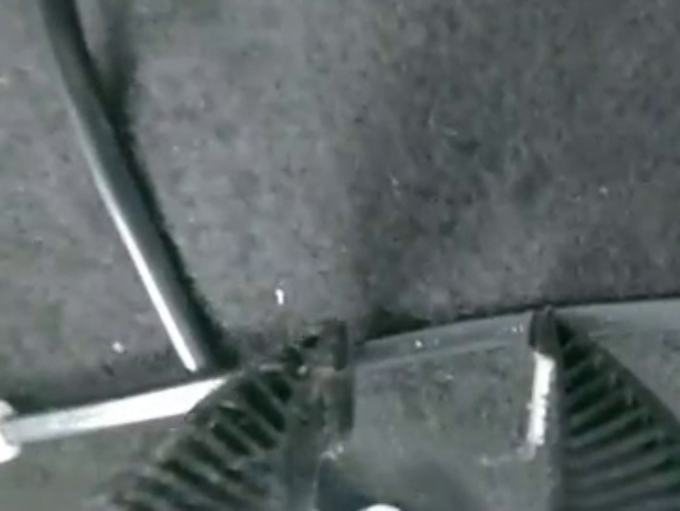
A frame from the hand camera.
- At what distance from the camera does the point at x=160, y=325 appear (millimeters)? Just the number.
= 133
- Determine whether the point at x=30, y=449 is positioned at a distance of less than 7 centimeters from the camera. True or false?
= False.
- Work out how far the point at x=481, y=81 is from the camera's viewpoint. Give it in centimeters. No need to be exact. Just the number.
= 11
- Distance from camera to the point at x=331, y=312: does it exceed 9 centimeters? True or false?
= True.
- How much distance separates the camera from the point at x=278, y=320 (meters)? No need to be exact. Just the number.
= 0.13
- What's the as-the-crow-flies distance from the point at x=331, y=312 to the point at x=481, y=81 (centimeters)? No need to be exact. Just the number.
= 4
